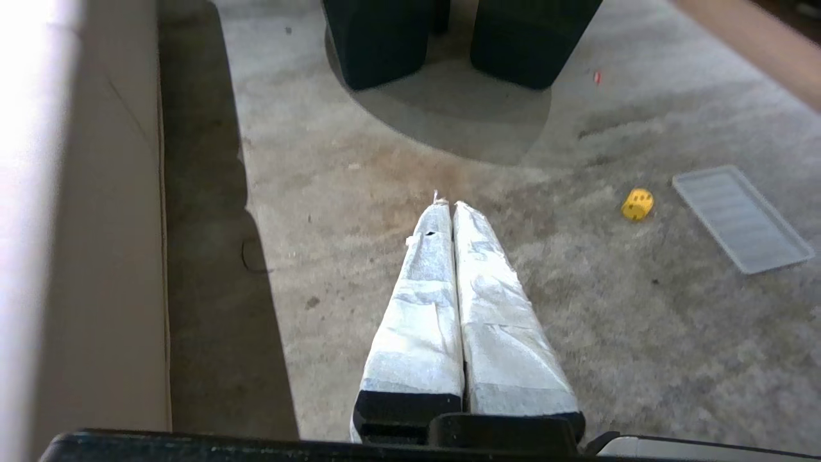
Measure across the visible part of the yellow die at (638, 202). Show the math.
True size ≈ 6.7 cm
Endpoints: (629, 218), (646, 190)
Apparent size = √((646 - 629)² + (218 - 190)²) = 33 px
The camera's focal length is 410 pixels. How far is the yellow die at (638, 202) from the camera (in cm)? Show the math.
Distance from the camera = focal length × true size / apparent size = 410 × 6.7 / 33 = 83.2 cm
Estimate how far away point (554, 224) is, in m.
0.89
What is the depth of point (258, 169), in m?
0.93
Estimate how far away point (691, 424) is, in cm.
67.7
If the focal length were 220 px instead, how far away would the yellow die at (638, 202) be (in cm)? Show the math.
Distance from the camera = focal length × true size / apparent size = 220 × 6.7 / 33 = 44.7 cm
